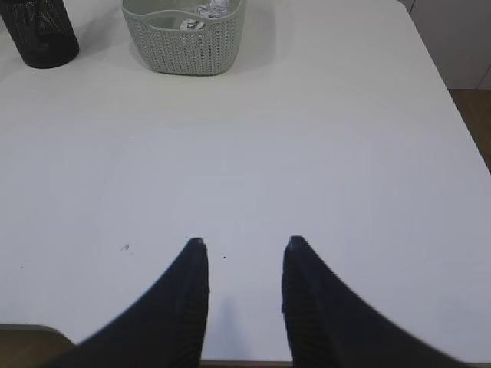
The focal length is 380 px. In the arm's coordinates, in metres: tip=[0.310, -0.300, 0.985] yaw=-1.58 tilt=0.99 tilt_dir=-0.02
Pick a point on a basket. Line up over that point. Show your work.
Basket: at (185, 42)
Spot straight below the gripper: (234, 347)
Offset right in the image: about -0.062 m
Offset up in the image: about 0.343 m
Image right, in the arm's axes = (cos(yaw), sin(yaw)) = (cos(-1.58), sin(-1.58)) = (-0.009, -1.000)
Image up, in the arm's axes = (-sin(yaw), cos(yaw)) = (1.000, -0.009)
Move = offset right * image right + offset up * image up = -0.062 * (-0.009, -1.000) + 0.343 * (1.000, -0.009) = (0.344, 0.059) m
Goal = tip + move = (0.310, -0.300) + (0.344, 0.059) = (0.654, -0.241) m
Length of the move = sqrt(0.344^2 + 0.059^2) = 0.349 m
Lined up already (within 0.02 m)? 0.349 >= 0.02, so no
